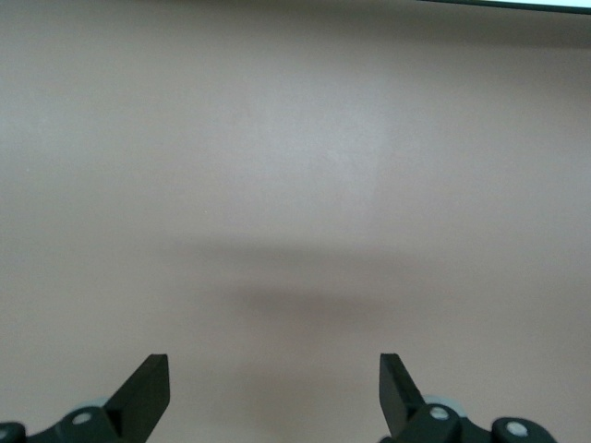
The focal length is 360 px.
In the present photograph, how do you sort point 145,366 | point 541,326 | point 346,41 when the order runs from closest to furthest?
point 145,366
point 346,41
point 541,326

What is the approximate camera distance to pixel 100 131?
0.57m

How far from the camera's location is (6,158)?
58.7 cm

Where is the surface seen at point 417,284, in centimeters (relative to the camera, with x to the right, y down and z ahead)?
(19.4, 9.6, 58.2)

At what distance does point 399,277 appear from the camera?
58.1cm

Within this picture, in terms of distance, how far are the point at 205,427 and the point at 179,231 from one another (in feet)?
1.17

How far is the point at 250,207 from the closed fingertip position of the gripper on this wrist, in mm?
429

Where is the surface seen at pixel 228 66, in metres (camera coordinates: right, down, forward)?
(-0.108, -0.245, 0.551)

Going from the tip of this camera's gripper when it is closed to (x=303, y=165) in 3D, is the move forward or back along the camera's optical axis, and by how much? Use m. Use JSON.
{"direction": "forward", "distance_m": 0.401}

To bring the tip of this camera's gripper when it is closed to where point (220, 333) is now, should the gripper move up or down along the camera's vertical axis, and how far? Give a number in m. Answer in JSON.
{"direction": "down", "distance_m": 0.122}

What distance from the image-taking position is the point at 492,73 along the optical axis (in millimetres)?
533

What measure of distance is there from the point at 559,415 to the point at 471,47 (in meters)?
0.62

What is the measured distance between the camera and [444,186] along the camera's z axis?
55.9 cm

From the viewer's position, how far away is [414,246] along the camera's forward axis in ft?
1.88

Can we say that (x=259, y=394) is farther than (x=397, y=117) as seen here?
Yes

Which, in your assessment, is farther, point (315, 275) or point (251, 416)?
point (251, 416)

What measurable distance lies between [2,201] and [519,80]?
85.2 centimetres

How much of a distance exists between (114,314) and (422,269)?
52.5 cm

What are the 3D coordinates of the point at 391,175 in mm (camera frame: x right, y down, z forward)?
(147, -78, 561)

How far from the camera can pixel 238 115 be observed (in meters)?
0.56

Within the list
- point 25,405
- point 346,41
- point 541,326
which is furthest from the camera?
point 25,405

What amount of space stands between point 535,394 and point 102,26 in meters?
0.92

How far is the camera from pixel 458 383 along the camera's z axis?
0.60 meters

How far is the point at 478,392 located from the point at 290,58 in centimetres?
62.7

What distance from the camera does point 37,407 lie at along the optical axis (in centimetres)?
64.5

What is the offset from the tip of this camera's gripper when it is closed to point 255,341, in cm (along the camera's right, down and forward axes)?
(-6.3, 13.6, 44.3)

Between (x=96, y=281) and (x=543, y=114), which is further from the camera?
(x=96, y=281)
